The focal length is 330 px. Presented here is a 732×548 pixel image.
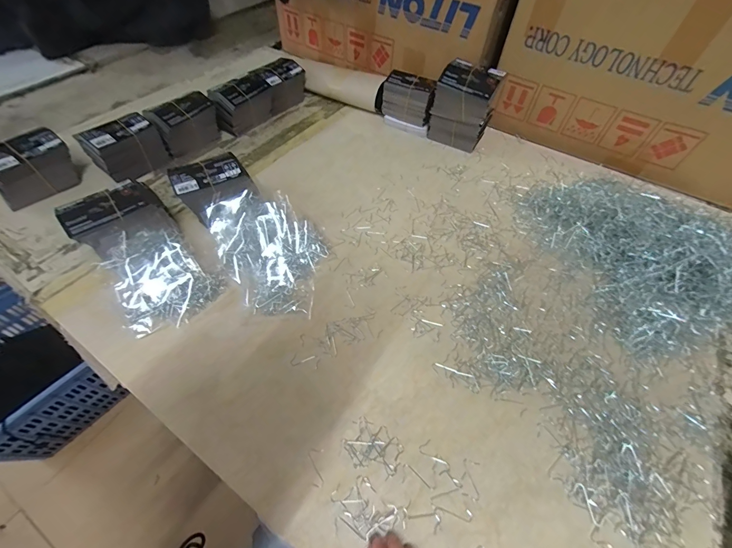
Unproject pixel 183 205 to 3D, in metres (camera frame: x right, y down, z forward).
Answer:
(-0.300, -0.112, 0.535)

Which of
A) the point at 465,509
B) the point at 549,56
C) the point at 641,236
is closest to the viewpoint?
the point at 465,509

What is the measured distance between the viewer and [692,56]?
1.592 ft

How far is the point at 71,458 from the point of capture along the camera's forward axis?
907 millimetres

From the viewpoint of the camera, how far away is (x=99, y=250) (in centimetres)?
42.6

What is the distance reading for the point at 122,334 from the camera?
0.398m

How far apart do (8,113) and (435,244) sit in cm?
89.2

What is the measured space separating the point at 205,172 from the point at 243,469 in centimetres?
39.0

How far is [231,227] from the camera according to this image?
0.470 meters

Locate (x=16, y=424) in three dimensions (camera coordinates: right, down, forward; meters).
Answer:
(-0.789, 0.339, 0.735)

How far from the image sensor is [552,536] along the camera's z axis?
308mm

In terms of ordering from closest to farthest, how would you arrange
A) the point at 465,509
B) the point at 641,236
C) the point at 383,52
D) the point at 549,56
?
1. the point at 465,509
2. the point at 641,236
3. the point at 549,56
4. the point at 383,52

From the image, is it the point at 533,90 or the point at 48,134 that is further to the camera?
the point at 533,90

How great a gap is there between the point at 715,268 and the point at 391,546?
20.15 inches

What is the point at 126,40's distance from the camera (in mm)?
877

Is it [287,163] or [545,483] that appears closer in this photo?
[545,483]

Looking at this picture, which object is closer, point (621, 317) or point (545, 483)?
point (545, 483)

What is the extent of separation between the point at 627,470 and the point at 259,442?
383mm

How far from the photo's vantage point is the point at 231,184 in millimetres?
480

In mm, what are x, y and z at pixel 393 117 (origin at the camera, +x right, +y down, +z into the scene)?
(58, -333, 694)

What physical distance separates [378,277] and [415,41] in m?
0.566

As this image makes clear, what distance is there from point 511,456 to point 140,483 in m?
0.994

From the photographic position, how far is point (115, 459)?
904 mm
